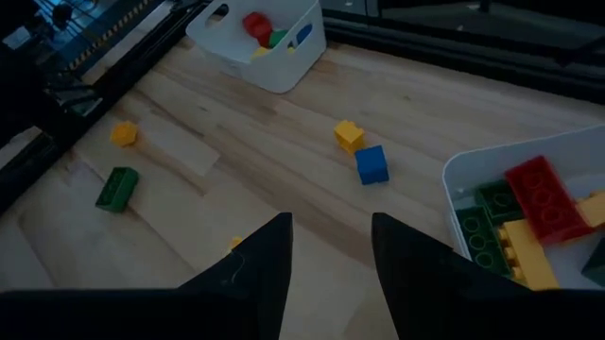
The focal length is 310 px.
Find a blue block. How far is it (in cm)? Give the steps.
Location: (372, 170)
Opposite edges: (368, 148), (375, 182)
Apparent size = √((375 - 368)² + (182 - 148)²) = 35 px
True size ≈ 3.7 cm
Depth = focal length × true size / apparent size = 310 × 3.7 / 35 = 32.8 cm
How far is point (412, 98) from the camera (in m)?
0.391
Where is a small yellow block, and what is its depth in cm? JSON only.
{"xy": [347, 132], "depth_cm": 35.6}
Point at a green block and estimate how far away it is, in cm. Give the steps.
Location: (112, 201)
Opposite edges: (108, 210), (129, 168)
Apparent size = √((129 - 108)² + (210 - 168)²) = 47 px
True size ≈ 6.5 cm
Depth = focal length × true size / apparent size = 310 × 6.5 / 47 = 42.9 cm
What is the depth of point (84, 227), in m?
0.449
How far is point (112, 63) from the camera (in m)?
0.679
